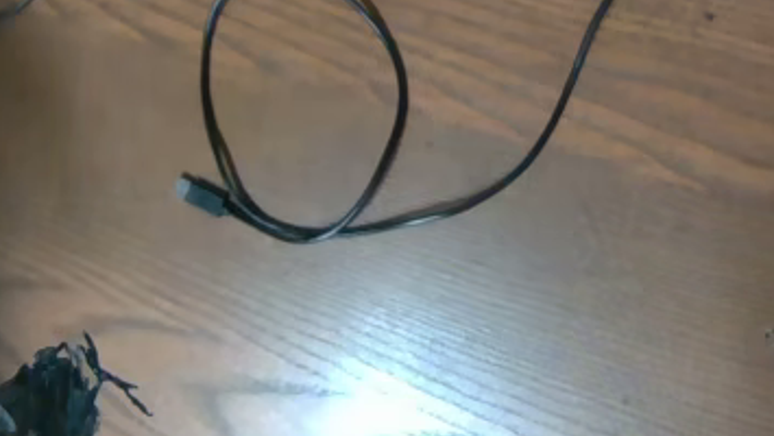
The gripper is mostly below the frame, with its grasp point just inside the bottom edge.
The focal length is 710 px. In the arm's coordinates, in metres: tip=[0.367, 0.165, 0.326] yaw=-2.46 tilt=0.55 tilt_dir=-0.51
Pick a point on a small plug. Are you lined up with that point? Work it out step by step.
Small plug: at (203, 195)
Where the gripper would land: (555, 263)
Offset right in the image: about -0.229 m
Offset up in the image: about 0.040 m
Image right, in the arm's axes = (cos(yaw), sin(yaw)) = (cos(-2.46), sin(-2.46)) = (-0.777, -0.630)
Image up, in the arm's axes = (-sin(yaw), cos(yaw)) = (0.630, -0.777)
Move = offset right * image right + offset up * image up = -0.229 * (-0.777, -0.630) + 0.040 * (0.630, -0.777) = (0.203, 0.113) m
Target = tip + move = (0.367, 0.165) + (0.203, 0.113) = (0.570, 0.278) m
Length of the move = sqrt(0.203^2 + 0.113^2) = 0.232 m
Lined up (within 0.02 m)? 0.232 >= 0.02, so no
